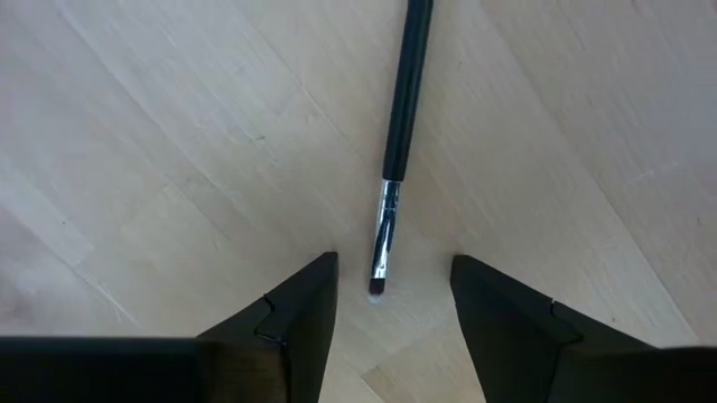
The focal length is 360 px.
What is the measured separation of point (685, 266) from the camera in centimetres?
10.3

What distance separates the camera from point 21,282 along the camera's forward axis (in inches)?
4.47

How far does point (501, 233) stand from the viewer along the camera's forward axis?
0.336 feet

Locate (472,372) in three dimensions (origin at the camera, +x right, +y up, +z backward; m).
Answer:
(0.036, -0.054, -0.116)

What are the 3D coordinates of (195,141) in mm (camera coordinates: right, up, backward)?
(-45, 17, -98)

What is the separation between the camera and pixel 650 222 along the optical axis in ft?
0.33

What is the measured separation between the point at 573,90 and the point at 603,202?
1.26 inches

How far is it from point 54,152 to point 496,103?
0.400 ft

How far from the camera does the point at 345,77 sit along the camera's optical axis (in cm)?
9.2

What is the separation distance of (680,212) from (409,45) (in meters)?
0.09

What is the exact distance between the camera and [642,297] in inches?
4.18

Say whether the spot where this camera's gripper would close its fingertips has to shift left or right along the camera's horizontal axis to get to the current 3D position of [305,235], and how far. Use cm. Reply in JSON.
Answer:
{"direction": "left", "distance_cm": 2.6}

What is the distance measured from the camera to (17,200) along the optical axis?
0.11 meters

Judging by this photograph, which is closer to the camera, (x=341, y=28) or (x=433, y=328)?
(x=341, y=28)

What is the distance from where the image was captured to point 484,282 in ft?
0.28

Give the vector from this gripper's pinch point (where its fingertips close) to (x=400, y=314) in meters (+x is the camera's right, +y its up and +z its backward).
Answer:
(0.002, -0.014, -0.001)

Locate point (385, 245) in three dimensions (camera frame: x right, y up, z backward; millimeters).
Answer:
(7, -11, -103)

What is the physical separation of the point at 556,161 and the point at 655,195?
30 millimetres

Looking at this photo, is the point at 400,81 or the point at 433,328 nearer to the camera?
the point at 400,81

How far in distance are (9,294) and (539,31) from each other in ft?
0.57

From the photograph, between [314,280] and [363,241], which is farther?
[363,241]

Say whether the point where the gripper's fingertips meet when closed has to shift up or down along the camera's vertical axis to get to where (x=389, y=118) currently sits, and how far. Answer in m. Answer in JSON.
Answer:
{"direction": "up", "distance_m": 0.042}

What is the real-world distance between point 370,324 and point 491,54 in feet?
0.27

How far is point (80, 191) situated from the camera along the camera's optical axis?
10.4 centimetres

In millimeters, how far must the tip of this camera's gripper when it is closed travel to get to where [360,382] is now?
42
